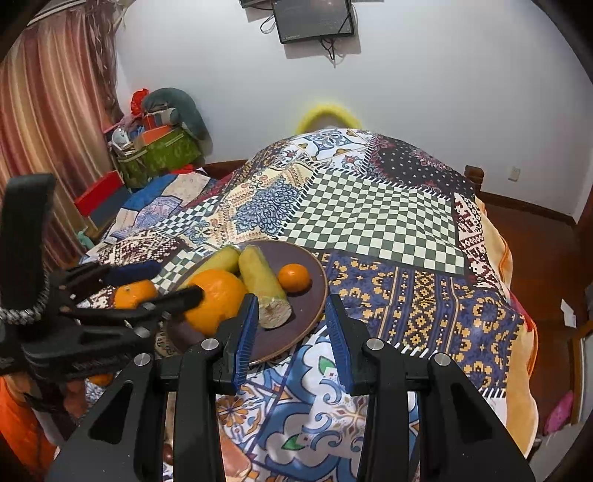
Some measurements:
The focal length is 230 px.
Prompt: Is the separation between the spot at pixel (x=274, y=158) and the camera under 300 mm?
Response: No.

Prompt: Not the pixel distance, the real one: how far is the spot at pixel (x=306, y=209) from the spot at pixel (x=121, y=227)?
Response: About 876 mm.

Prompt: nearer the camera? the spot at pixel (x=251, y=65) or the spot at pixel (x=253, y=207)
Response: The spot at pixel (x=253, y=207).

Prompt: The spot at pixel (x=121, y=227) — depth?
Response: About 807 mm.

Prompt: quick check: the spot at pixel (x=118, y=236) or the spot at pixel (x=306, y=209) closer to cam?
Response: The spot at pixel (x=306, y=209).

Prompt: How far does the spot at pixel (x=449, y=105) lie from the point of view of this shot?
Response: About 824 mm.

